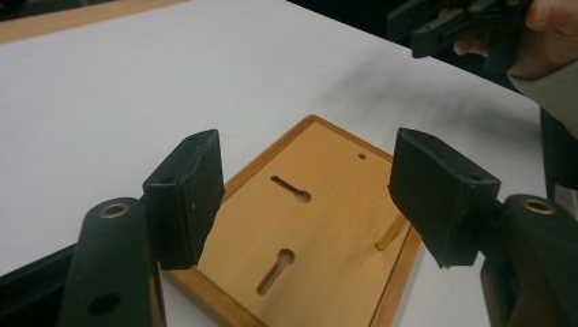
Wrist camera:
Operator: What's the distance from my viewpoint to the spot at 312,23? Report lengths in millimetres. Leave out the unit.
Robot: 486
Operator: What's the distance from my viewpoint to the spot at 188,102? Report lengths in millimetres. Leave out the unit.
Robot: 272
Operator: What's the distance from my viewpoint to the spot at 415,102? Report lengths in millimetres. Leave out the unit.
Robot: 354
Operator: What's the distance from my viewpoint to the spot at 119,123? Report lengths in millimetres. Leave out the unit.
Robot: 237
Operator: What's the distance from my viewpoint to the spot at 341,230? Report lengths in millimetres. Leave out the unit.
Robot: 181
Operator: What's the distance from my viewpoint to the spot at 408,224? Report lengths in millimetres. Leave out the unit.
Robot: 193
